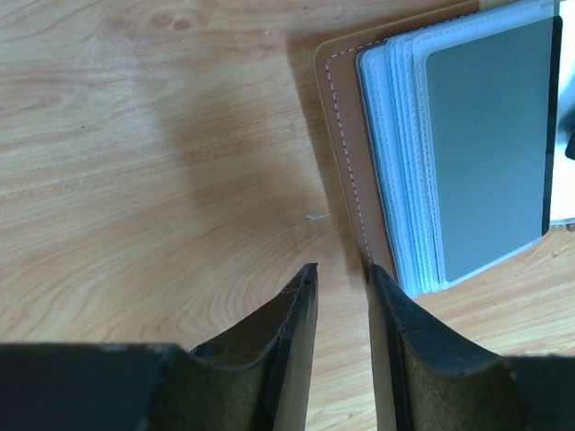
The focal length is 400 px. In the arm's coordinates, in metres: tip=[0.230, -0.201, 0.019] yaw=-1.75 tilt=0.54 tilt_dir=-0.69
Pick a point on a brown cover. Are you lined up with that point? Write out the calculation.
Brown cover: at (337, 53)
Spot straight below the gripper: (333, 256)
Gap right in the picture ≈ -0.001 m
Gap up in the picture ≈ 0.075 m
Picture right, in the arm's axes = (cos(yaw), sin(yaw)) = (cos(-1.75), sin(-1.75)) = (-0.178, -0.984)
Picture up, in the arm's axes = (-sin(yaw), cos(yaw)) = (0.984, -0.178)
Move = gap right · picture right + gap up · picture up = -0.001 · (-0.178, -0.984) + 0.075 · (0.984, -0.178) = (0.074, -0.012) m
Goal = tip + move = (0.230, -0.201) + (0.074, -0.012) = (0.304, -0.213) m
Length of the move = √(0.074² + (-0.012)²) = 0.075 m
Lined up (within 0.02 m)? 0.075 ≥ 0.02, so no
